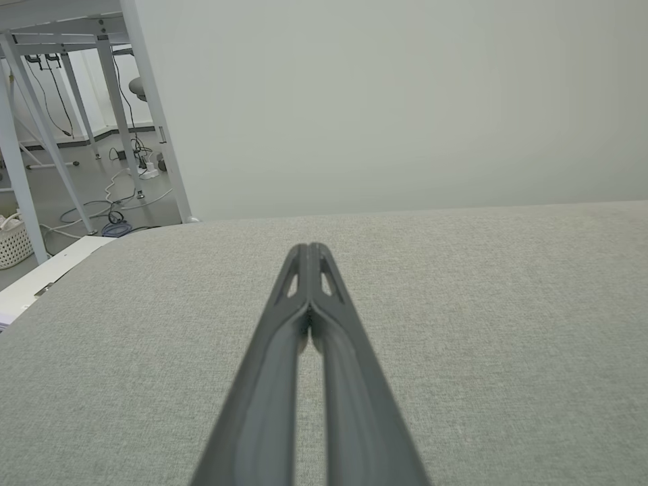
[request] Is the gap between the camera and the spot at pixel (146, 459) smaller than 6 inches? Reply YES or NO.
[reply] NO
[request] What distance separates the spot at pixel (622, 130) from the camera? [inches] Roughly is fine.
[reply] 25
[request] Between the spot at pixel (508, 143) and the spot at pixel (67, 393), what's the distance? [inches] Roughly is fine.
[reply] 30
